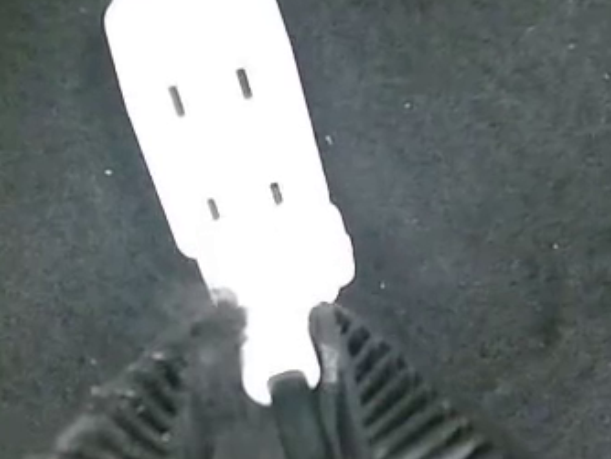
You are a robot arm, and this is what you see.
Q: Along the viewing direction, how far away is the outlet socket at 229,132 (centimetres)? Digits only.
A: 14.1
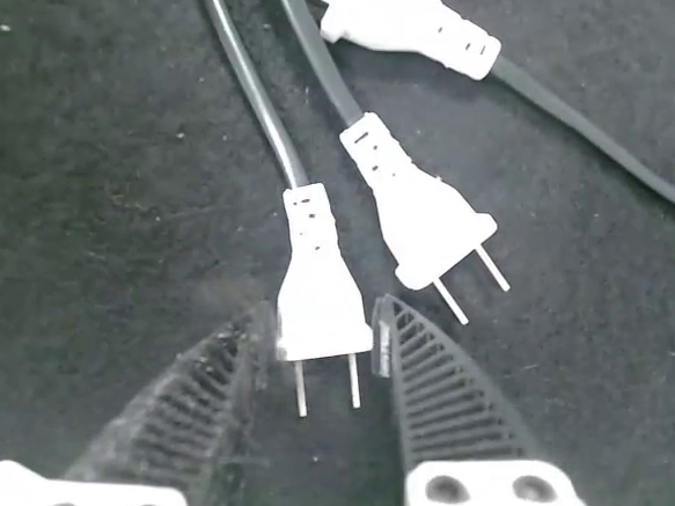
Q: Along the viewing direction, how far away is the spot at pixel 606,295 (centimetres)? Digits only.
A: 13.8
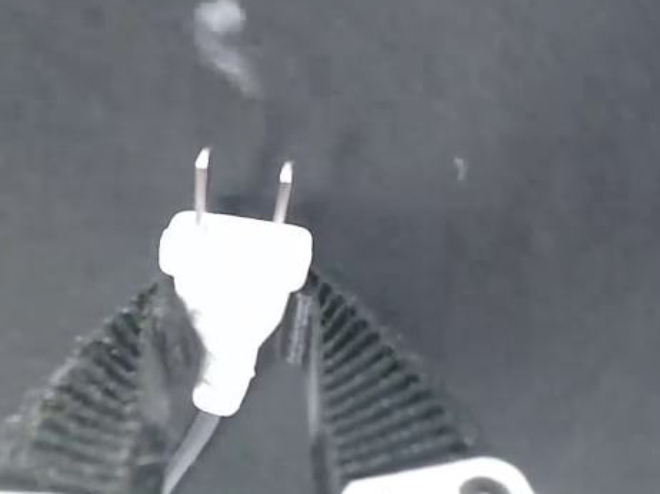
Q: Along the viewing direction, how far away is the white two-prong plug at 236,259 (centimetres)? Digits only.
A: 10.4
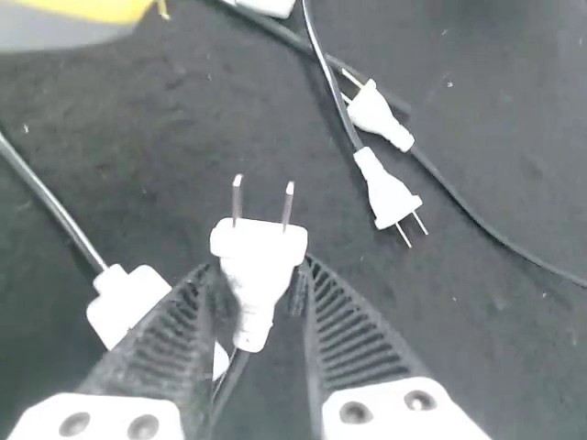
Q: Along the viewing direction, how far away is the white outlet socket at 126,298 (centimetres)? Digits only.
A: 15.3
